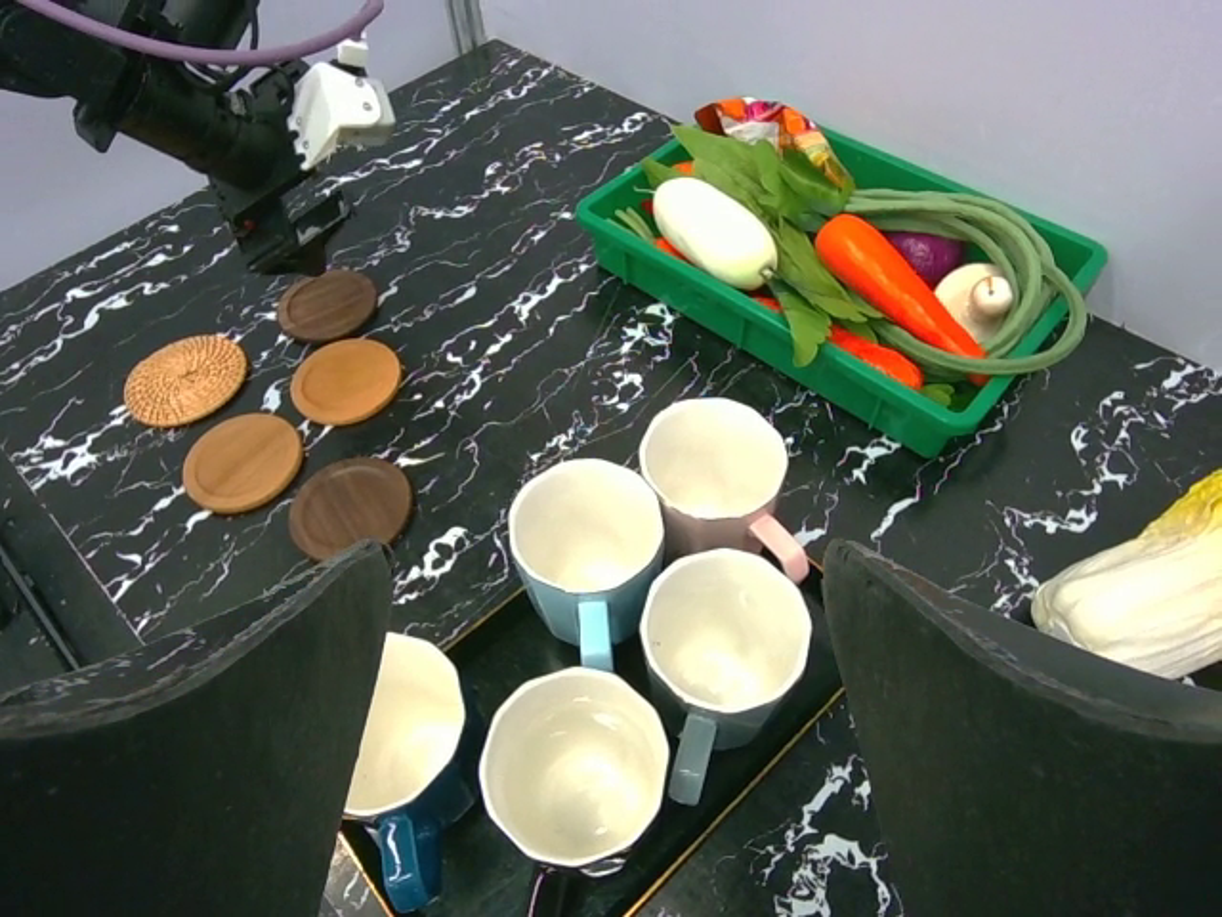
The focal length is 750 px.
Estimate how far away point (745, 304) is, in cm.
56.5
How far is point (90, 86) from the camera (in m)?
0.419
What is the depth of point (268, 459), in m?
0.571
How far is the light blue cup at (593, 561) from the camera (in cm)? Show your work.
True size: about 7.9 cm
Edges: (510, 529), (648, 583)
Size in the image = sqrt((648 - 510)^2 + (583 - 529)^2) = 148 px
Depth = focal length * true size / size in the image = 750 * 7.9 / 148 = 40.0 cm
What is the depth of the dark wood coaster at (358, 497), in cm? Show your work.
True size: about 9.0 cm
Edges: (289, 521), (411, 490)
Size in the image = sqrt((411 - 289)^2 + (521 - 490)^2) = 126 px
Depth = focal length * true size / size in the image = 750 * 9.0 / 126 = 53.6 cm
